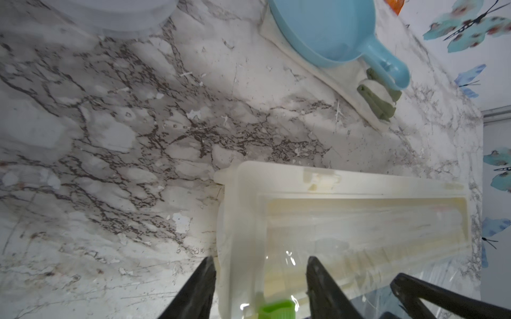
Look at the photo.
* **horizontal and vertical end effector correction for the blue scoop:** 9.1 centimeters to the right / 12.8 centimeters up
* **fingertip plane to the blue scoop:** 21.9 centimeters
